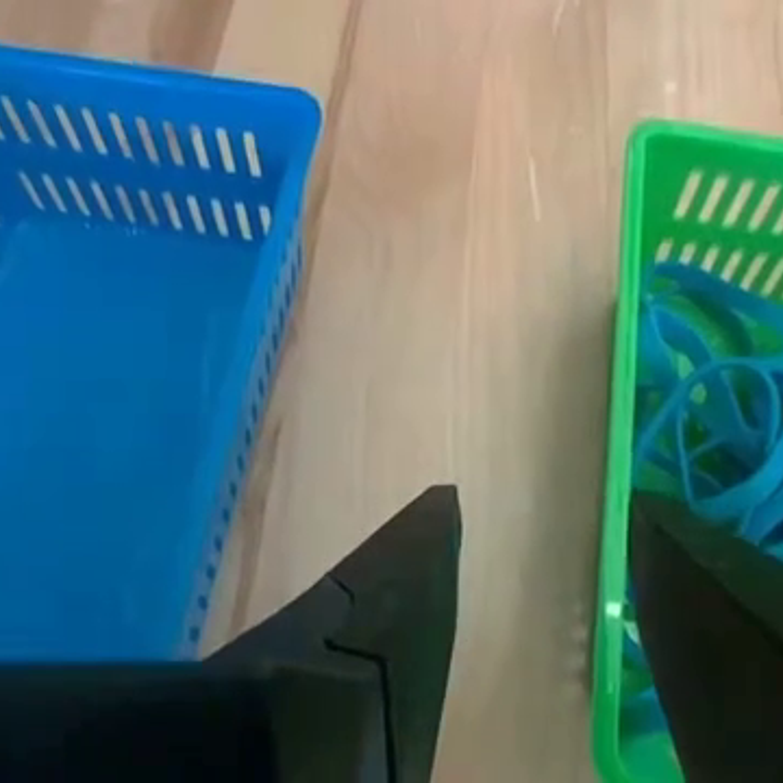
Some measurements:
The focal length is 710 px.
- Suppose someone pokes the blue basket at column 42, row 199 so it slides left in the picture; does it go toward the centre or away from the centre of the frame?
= away from the centre
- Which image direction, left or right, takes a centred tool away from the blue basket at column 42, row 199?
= right
